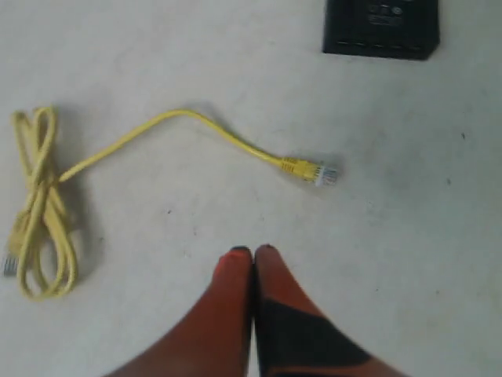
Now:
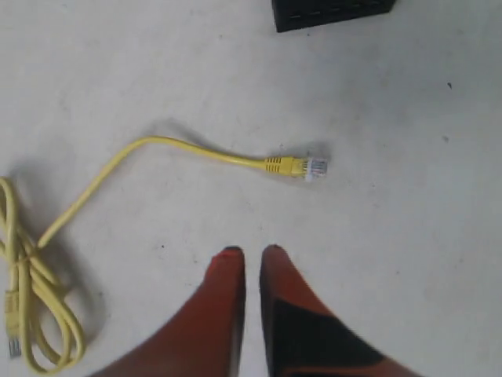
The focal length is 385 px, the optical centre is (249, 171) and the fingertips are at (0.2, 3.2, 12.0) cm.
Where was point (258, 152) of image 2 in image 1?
[277, 151]
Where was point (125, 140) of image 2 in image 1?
[161, 109]
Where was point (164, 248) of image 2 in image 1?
[170, 214]
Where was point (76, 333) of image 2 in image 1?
[71, 269]
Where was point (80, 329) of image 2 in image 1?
[76, 266]
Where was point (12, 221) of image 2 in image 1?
[47, 148]
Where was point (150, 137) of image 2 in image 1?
[185, 110]
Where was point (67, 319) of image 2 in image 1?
[67, 253]
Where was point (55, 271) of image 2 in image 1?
[67, 207]
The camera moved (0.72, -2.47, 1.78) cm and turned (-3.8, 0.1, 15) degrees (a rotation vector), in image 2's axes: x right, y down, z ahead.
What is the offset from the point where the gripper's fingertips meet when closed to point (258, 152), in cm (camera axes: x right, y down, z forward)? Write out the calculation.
Match in image 1: (277, 151)
Lens distortion: small
With the camera's turn undone = (277, 151) rotated by (3.8, -0.1, -15) degrees = (267, 119)
Disparity in y = 119 - 152 = -33 px
Pixels from centre = 119 - 171 = -52 px
Depth = (focal length × move down - pixels from centre × move ahead) / disparity = (385 × (-2.47) - (-52) × 1.78) / (-33) = (-950.95 - (-92.56)) / (-33) = -858.39 / (-33) = 26.0 cm
Right of the camera = (x - centre x) × depth / focal length = (258 - 249) × 26.0 / 385 = 0.6 cm
Down from the camera = (y - centre y) × depth / focal length = (152 - 171) × 26.0 / 385 = -1.3 cm
Offset = (right, down, depth) - fingertips = (0.6, -1.3, 26.0) - (0.2, 3.2, 12.0) = (0.4, -4.5, 14.0) cm
Between the fingers? no
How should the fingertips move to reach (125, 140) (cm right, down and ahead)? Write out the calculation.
Match in image 1: (161, 109)
Lens distortion: small
With the camera's turn undone = (161, 109) rotated by (3.8, -0.1, -15) degrees = (143, 108)
Disparity in y = 108 - 140 = -32 px
Pixels from centre = 108 - 171 = -63 px
Depth = (focal length × move down - pixels from centre × move ahead) / disparity = (385 × (-2.47) - (-63) × 1.78) / (-32) = (-950.95 - (-112.14)) / (-32) = -838.81 / (-32) = 26.2 cm
Right of the camera = (x - centre x) × depth / focal length = (125 - 249) × 26.2 / 385 = -8.4 cm
Down from the camera = (y - centre y) × depth / focal length = (140 - 171) × 26.2 / 385 = -2.1 cm
Offset = (right, down, depth) - fingertips = (-8.4, -2.1, 26.2) - (0.2, 3.2, 12.0) = (-8.6, -5.3, 14.2) cm
Between the fingers? no
